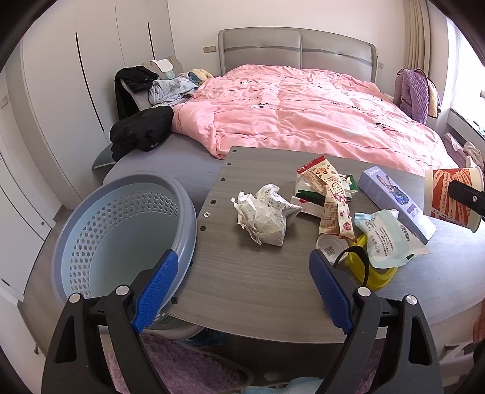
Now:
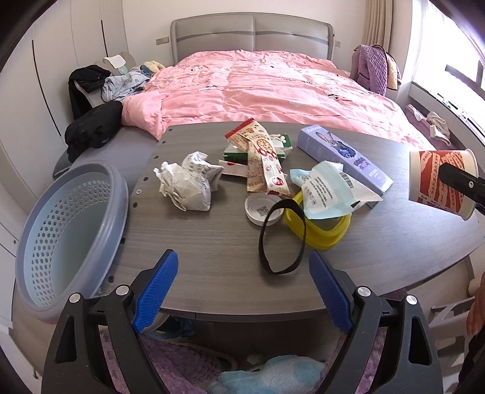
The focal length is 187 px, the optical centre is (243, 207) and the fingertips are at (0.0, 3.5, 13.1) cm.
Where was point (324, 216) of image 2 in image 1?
[385, 265]
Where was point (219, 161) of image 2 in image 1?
[292, 197]
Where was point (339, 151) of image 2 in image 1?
[395, 197]
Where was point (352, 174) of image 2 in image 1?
[406, 222]
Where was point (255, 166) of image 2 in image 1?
[331, 210]
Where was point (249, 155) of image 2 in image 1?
[326, 199]
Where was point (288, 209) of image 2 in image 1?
[352, 252]
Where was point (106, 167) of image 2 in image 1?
[170, 183]
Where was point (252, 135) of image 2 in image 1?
[326, 177]
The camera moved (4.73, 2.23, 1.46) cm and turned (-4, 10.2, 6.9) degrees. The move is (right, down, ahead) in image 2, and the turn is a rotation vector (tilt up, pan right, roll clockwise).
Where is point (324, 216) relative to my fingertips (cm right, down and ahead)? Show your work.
In image 1: (385, 265)
Lens distortion: too large to triangulate
Estimated depth ≈ 14.4 cm
Right of the camera ≈ 6.6 cm
Down from the camera ≈ 0.8 cm
Offset = (right, down, depth) − fingertips = (6.6, 0.8, 14.4) − (0.0, 3.5, 13.1) = (6.6, -2.7, 1.3) cm
Between the fingers? no
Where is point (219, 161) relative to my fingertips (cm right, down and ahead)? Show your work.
In image 1: (292, 197)
Lens distortion: small
Without the rotation = (292, 197) rotated by (4, -10.2, -6.9) degrees = (256, 181)
Disparity in x = 256 − 219 = 37 px
Pixels from centre = 256 − 243 = 13 px
Depth = (focal length × move right − pixels from centre × move ahead) ÷ disparity = (187 × 4.73 − 13 × 1.46) ÷ 37 = (884.51 − 18.98) ÷ 37 = 865.53 ÷ 37 = 23.4 cm
Right of the camera = (x − centre x) × depth ÷ focal length = (219 − 243) × 23.4 ÷ 187 = -3.0 cm
Down from the camera = (y − centre y) × depth ÷ focal length = (161 − 207) × 23.4 ÷ 187 = -5.8 cm
Offset = (right, down, depth) − fingertips = (-3.0, -5.8, 23.4) − (0.0, 3.5, 13.1) = (-3.0, -9.3, 10.3) cm
Between the fingers? no
